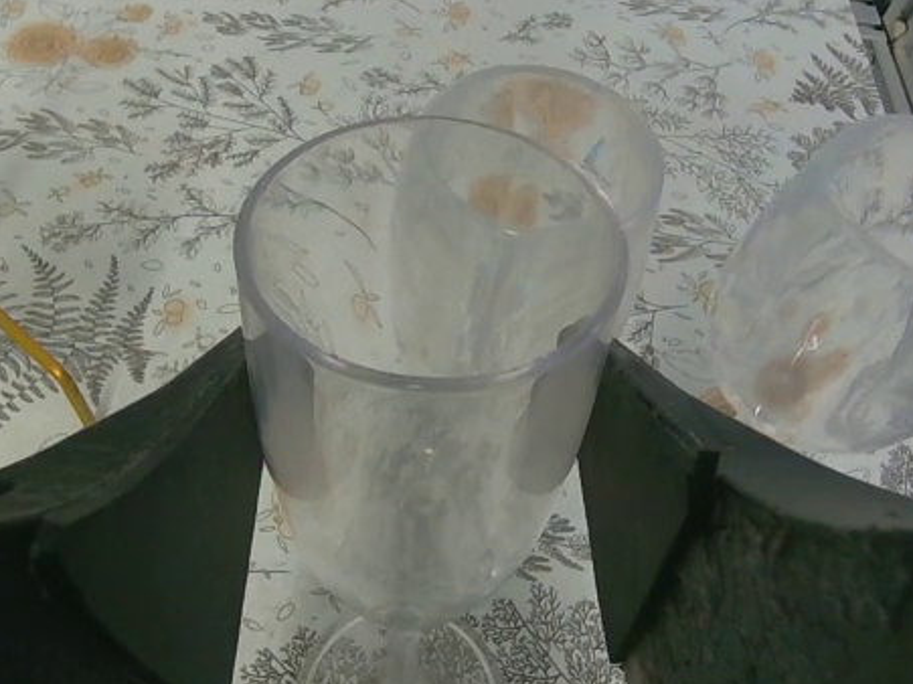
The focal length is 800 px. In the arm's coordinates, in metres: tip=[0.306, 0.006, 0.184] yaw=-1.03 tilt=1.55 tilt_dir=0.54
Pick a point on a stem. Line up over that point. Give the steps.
Stem: at (403, 680)
Spot straight below the gripper: (398, 607)
Gap right in the image ~ 0.003 m
Gap up in the image ~ -0.025 m
Image right, in the arm's axes = (cos(yaw), sin(yaw)) = (cos(-1.03), sin(-1.03)) = (0.515, -0.857)
Image up, in the arm's axes = (-sin(yaw), cos(yaw)) = (0.857, 0.515)
Move = gap right * image right + gap up * image up = 0.003 * (0.515, -0.857) + (-0.025) * (0.857, 0.515) = (-0.020, -0.015) m
New position = tip + move = (0.306, 0.006) + (-0.020, -0.015) = (0.286, -0.009) m
Length of the move = sqrt((-0.020)**2 + (-0.015)**2) = 0.025 m
Lined up already (within 0.02 m)? 0.025 >= 0.02, so no
